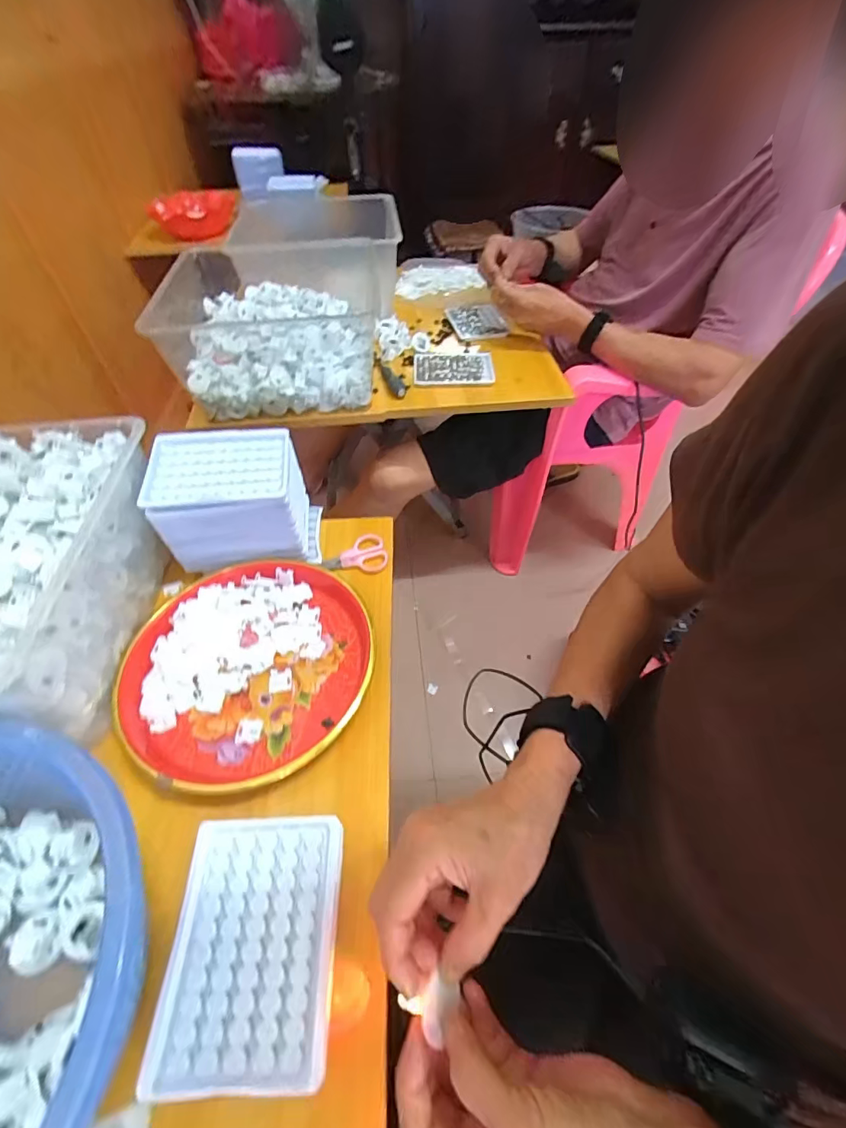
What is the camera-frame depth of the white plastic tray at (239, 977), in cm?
29.3
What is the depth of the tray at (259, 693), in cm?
41.9
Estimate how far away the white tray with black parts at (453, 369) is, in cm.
77.1
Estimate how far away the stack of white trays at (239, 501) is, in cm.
48.3
